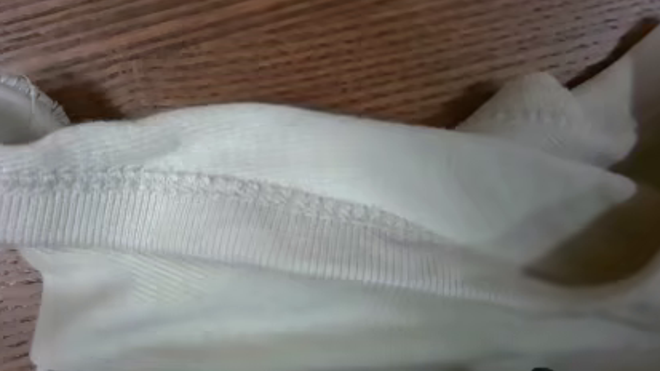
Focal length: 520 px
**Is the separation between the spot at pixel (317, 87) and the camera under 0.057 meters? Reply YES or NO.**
NO

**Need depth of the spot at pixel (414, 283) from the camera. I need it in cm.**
9.7 centimeters

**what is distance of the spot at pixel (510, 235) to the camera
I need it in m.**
0.102 meters

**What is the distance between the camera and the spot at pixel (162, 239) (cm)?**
8.7 centimeters

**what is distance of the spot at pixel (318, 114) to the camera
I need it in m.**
0.094 meters

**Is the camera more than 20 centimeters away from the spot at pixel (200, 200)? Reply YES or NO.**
NO

